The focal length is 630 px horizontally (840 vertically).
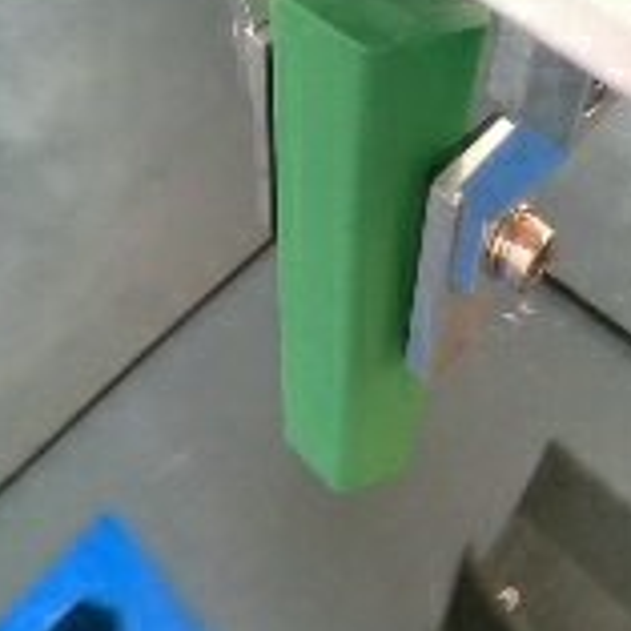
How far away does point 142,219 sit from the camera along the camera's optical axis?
1.507 ft

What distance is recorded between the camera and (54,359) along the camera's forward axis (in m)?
0.423

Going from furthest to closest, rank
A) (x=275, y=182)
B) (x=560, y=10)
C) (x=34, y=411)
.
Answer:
(x=34, y=411) > (x=275, y=182) > (x=560, y=10)

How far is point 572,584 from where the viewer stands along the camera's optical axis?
359 mm

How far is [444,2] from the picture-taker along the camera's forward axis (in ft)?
0.394

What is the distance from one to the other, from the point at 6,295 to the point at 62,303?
3.5cm

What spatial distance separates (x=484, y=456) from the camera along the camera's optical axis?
41.4 cm

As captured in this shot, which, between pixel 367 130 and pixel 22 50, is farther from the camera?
pixel 22 50

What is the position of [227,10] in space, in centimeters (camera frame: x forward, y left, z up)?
(50.1, 6.8, 17.5)

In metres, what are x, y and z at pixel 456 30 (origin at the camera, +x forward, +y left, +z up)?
(0.116, -0.025, 0.038)

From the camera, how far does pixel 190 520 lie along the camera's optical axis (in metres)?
0.393

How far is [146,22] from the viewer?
0.467 meters

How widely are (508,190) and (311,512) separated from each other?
0.998 ft

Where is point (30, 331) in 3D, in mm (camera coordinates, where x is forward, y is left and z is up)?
(416, 188, -8)

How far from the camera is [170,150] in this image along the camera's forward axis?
473mm

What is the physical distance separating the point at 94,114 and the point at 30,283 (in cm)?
9.8

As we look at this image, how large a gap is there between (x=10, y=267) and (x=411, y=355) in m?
0.340

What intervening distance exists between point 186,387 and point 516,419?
0.231 metres

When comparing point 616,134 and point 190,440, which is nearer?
point 190,440

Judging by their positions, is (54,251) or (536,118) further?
(54,251)

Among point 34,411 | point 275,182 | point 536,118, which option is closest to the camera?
point 536,118

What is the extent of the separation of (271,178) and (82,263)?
0.322 meters

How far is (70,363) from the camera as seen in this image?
429 millimetres
